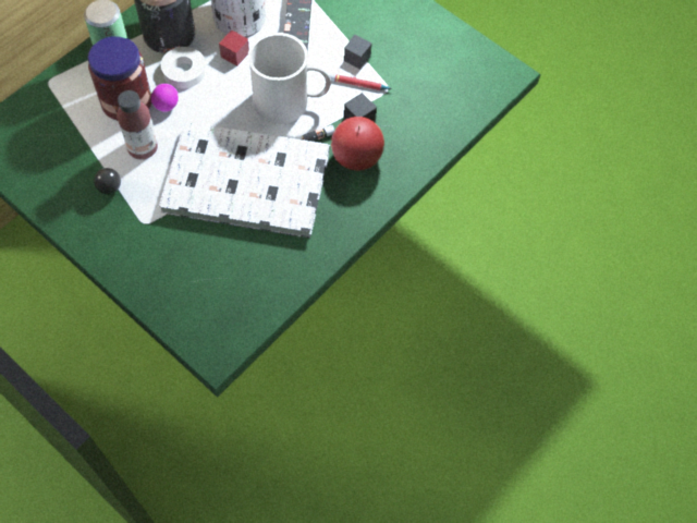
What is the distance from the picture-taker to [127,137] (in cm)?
139.0

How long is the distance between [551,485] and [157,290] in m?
0.966

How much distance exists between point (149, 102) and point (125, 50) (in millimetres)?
104

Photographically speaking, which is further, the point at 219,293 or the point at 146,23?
the point at 146,23

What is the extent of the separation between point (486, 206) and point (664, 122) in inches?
20.49

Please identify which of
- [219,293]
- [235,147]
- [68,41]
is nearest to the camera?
[219,293]

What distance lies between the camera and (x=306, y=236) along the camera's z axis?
138.4 centimetres

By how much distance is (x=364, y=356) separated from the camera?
2000 mm

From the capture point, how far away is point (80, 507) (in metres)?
1.838

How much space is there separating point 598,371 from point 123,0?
1268 millimetres

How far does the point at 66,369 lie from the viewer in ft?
6.451

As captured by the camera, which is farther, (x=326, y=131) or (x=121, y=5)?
(x=121, y=5)

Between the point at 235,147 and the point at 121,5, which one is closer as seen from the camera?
the point at 235,147

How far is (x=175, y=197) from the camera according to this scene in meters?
1.387

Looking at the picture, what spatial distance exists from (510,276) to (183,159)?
93.5cm

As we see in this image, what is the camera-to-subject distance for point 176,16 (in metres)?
1.460

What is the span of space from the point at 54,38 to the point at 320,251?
2.755 feet

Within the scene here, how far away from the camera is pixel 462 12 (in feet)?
8.023

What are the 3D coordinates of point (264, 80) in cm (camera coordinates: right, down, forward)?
(-12.5, -26.8, 138.5)

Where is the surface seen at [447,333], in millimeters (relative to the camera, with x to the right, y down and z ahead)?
(214, 157, 2030)

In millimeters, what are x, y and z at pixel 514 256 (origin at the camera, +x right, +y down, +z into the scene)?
(376, -11, 2122)

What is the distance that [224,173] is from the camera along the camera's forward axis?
1408 mm

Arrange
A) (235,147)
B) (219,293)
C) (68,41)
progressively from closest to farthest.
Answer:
(219,293), (235,147), (68,41)
